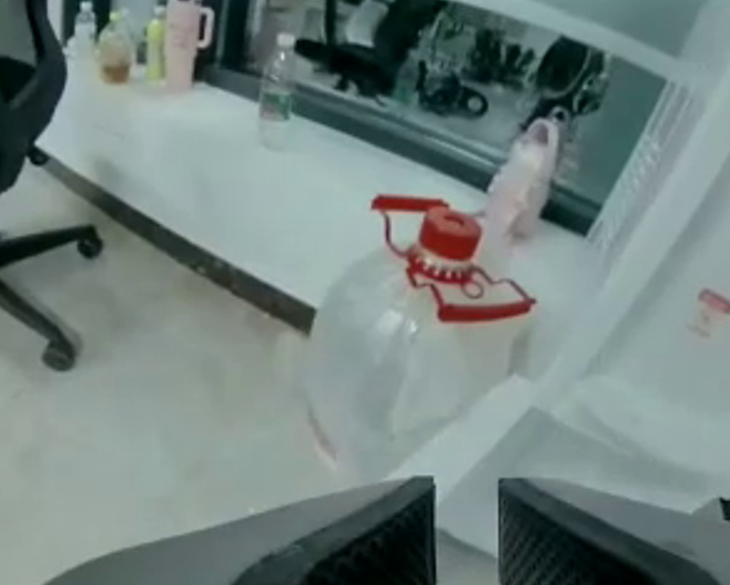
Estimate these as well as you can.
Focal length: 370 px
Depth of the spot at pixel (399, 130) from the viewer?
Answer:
35.4 inches
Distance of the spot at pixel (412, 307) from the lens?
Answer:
13.9 inches
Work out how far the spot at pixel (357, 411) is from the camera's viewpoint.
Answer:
14.7 inches
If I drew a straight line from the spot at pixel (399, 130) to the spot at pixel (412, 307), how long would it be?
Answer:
27.1 inches
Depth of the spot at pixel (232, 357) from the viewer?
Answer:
33.2 inches
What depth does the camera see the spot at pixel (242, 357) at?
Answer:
33.4 inches
